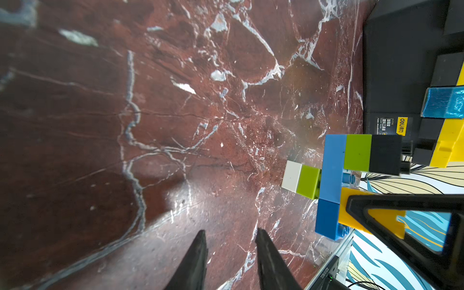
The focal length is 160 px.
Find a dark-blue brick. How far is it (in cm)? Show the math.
Location: (326, 218)
Edges: (330, 238), (334, 203)
Size in pixels = sqrt((334 - 330)^2 + (238 - 203)^2) = 35 px
Real size ≈ 3.2 cm
Distance from the camera = focal length * real size / size in pixels = 160 * 3.2 / 35 = 14.6 cm
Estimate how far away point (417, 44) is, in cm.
28.0
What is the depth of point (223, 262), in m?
0.15
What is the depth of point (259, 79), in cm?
14.6
